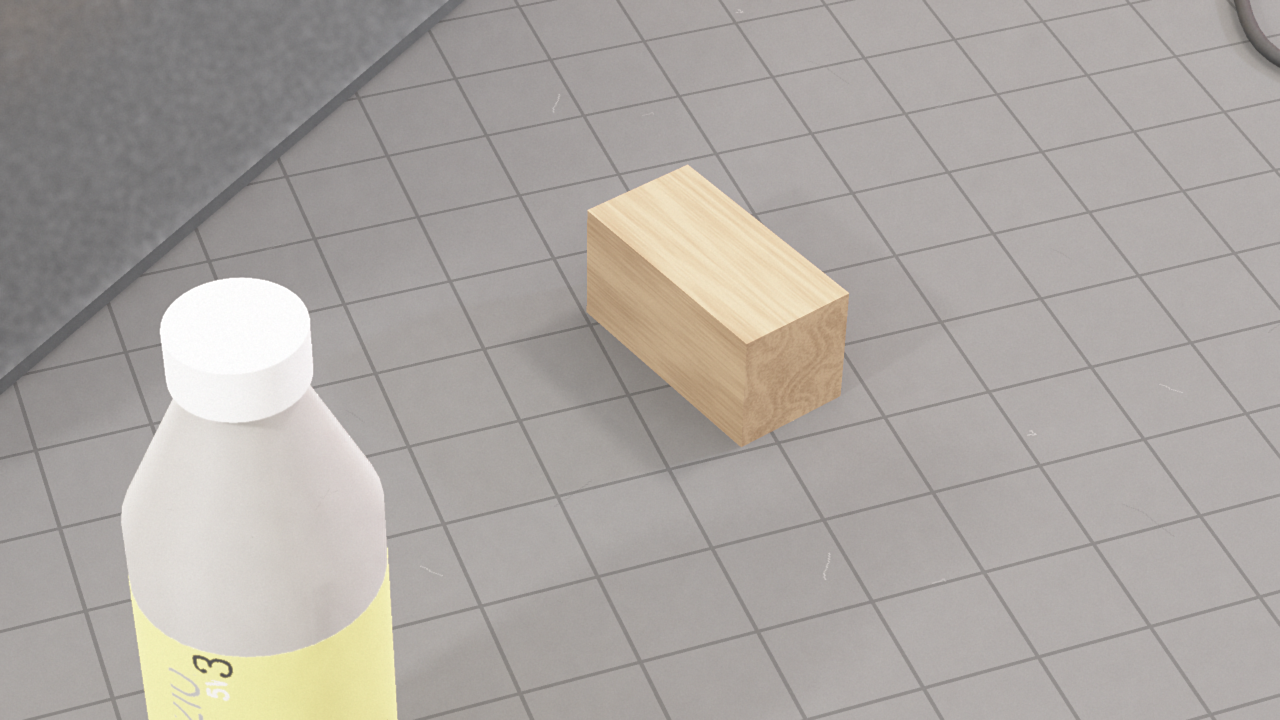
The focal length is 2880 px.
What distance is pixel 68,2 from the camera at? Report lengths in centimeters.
About 70.8 centimetres from the camera.
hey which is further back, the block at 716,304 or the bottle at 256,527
The block, I'd say.
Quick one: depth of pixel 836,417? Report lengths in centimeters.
Its depth is about 81.7 centimetres.
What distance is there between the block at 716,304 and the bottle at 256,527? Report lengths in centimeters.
Just about 23.1 centimetres.
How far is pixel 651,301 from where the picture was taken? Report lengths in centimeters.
That's 81.6 centimetres.
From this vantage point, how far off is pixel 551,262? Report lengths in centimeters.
86.7 centimetres from the camera.
